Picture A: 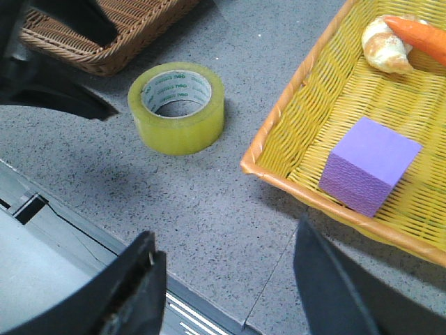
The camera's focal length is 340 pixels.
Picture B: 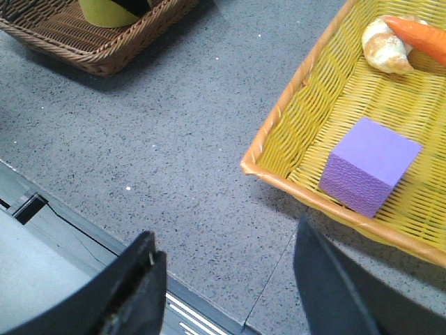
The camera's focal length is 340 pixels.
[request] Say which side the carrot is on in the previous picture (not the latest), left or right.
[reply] right
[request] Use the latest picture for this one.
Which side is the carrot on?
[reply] right
